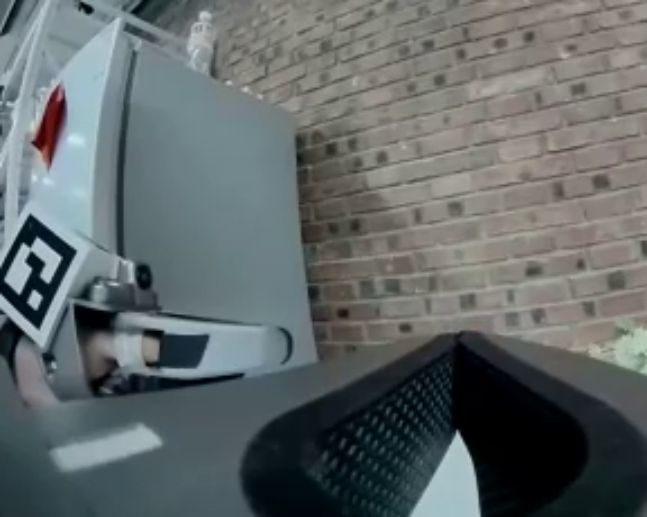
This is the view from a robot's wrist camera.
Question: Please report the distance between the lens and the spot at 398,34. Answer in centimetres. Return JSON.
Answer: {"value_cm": 84.2}

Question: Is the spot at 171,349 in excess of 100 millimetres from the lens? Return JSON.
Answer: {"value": true}

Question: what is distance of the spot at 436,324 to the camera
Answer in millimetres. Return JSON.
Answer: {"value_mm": 863}

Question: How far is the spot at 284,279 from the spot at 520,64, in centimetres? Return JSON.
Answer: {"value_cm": 82.9}

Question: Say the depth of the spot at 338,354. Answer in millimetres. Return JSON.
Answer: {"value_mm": 1064}

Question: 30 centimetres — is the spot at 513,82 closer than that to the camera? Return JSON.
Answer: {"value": false}

